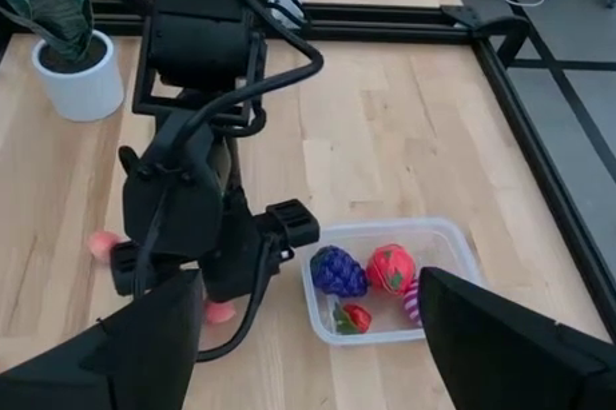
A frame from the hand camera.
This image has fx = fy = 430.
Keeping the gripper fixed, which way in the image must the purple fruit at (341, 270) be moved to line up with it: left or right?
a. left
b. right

a

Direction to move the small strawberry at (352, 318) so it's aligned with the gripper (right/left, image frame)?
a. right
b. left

b

